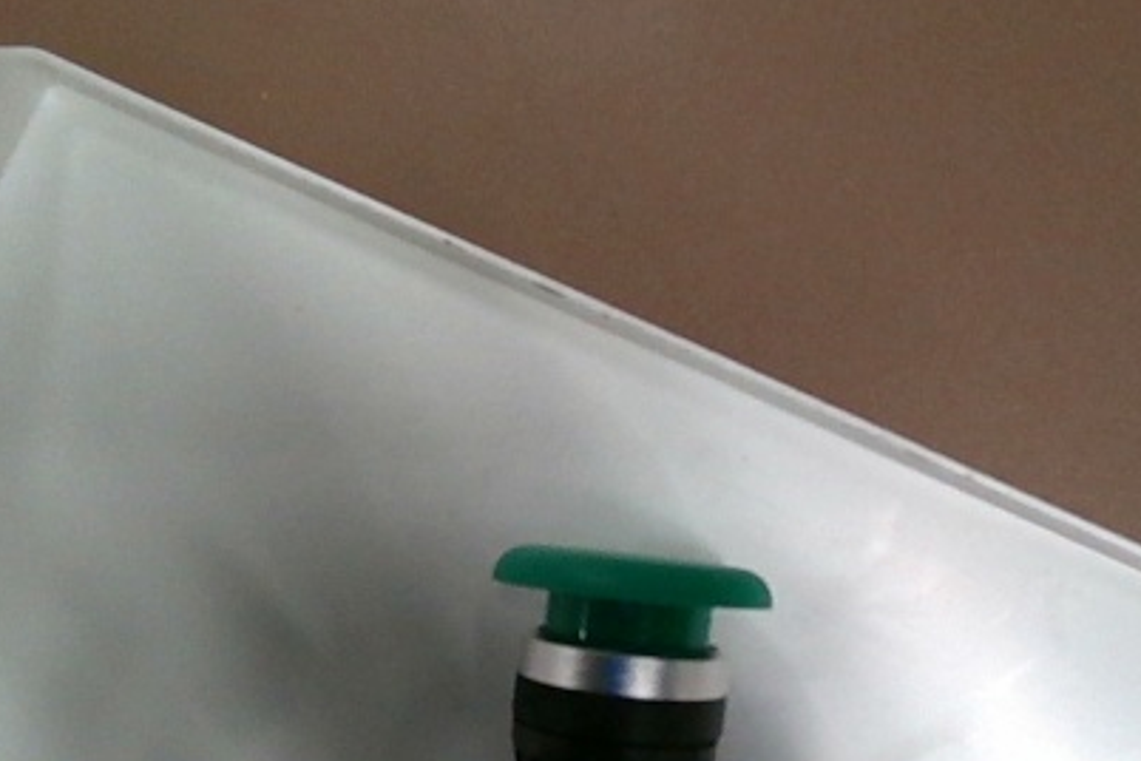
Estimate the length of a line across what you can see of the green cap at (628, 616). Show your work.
Real size: about 1.4 cm
Endpoints: (624, 653), (636, 557)
Size in the image = sqrt((636 - 624)^2 + (653 - 557)^2) = 97 px
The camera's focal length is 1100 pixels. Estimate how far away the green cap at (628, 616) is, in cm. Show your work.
Depth = focal length * real size / size in the image = 1100 * 1.4 / 97 = 15.9 cm
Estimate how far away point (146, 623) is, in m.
0.187
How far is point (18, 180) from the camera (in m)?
0.186
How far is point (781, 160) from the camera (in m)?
0.254
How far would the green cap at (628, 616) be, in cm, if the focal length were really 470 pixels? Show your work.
Depth = focal length * real size / size in the image = 470 * 1.4 / 97 = 6.8 cm
